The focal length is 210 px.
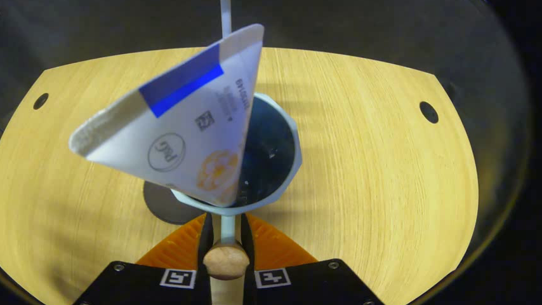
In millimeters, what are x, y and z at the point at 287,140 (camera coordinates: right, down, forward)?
(10, -8, 123)

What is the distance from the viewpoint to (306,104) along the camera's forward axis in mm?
243

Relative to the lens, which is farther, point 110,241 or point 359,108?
point 359,108

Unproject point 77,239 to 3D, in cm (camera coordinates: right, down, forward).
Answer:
(-20.9, 13.1, 13.3)

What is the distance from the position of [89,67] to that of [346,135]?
479 millimetres

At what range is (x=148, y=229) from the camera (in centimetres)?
16.2

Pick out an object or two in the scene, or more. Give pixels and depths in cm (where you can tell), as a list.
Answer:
- cup (292, 169): 10.7 cm
- toothpaste tube (184, 130)
- coaster (160, 208): 17.2 cm

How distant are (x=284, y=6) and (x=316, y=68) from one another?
0.115 metres

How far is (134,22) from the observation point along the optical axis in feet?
0.716

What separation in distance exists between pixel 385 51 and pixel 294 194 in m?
0.337

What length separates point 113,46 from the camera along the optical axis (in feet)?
0.852

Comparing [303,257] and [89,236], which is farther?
[89,236]

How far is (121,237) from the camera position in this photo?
5.94 inches

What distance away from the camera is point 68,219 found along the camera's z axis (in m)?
0.141

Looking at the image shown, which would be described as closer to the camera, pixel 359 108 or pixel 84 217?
pixel 84 217

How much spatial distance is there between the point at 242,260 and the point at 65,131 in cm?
32.9

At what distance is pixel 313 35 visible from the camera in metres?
0.282

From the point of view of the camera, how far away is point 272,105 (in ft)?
0.391
